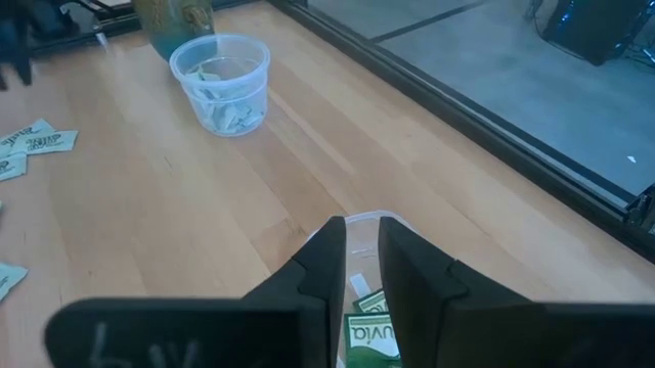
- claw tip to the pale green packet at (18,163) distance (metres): 0.446
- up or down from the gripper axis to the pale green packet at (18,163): down
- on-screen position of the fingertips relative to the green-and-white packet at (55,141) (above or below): below
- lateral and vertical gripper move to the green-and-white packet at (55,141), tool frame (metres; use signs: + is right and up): (-0.339, -0.037)
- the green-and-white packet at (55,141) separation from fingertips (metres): 0.449
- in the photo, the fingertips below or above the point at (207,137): below
